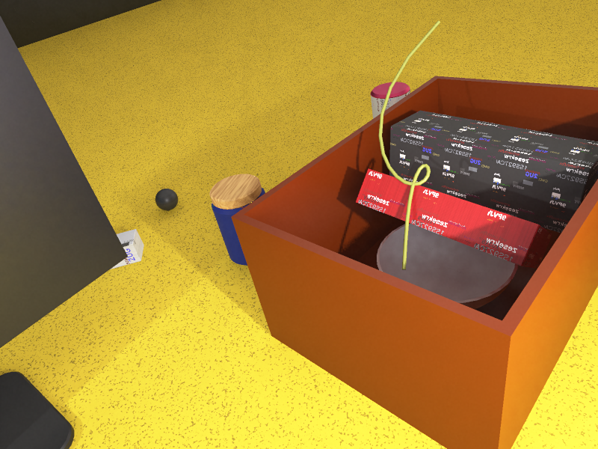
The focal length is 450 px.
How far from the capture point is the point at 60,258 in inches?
18.79

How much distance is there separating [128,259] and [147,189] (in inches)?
9.66

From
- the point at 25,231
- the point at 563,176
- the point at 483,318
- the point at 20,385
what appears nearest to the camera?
the point at 483,318

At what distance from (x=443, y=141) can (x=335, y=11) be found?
5.735ft

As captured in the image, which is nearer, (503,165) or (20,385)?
(503,165)

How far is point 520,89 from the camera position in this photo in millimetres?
546

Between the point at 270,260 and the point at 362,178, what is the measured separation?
7.52 inches

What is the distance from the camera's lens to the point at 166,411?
1.522 feet

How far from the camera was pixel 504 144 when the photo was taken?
0.45 m

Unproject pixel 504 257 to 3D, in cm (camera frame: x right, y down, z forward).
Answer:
(17.8, 2.9, 38.7)

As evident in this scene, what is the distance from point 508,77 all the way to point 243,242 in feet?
2.79

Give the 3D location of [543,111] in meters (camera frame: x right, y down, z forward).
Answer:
(0.297, -0.136, 0.542)

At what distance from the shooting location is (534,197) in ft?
1.45

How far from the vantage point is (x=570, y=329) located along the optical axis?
0.43 meters

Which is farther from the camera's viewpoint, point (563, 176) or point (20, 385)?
point (20, 385)

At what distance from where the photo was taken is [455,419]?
1.133ft

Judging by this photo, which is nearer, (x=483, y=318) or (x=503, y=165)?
(x=483, y=318)

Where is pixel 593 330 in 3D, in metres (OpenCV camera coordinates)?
(0.292, 0.105, 0.444)

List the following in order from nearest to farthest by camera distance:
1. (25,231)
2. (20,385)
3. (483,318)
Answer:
(483,318) < (25,231) < (20,385)

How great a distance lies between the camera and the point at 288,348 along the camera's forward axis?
50.0 centimetres

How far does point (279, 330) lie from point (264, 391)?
0.214ft

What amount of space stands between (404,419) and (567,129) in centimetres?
38.9

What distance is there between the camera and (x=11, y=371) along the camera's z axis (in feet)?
1.82
